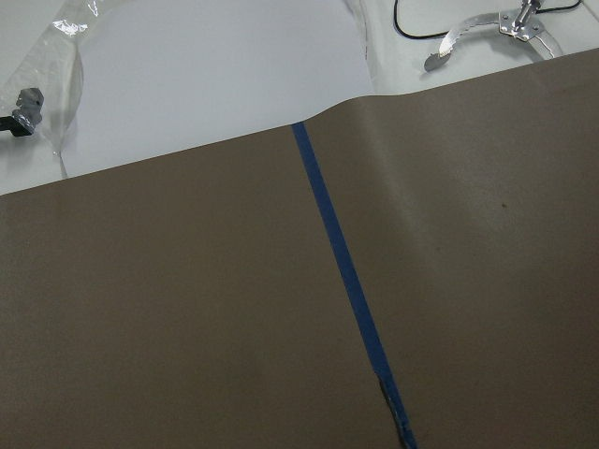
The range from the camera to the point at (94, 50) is 534 millimetres.
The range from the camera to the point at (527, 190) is 312 millimetres.
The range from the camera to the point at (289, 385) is 263 millimetres.
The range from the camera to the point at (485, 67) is 499 millimetres.
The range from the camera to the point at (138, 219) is 320 millimetres.
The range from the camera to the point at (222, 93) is 490 millimetres.
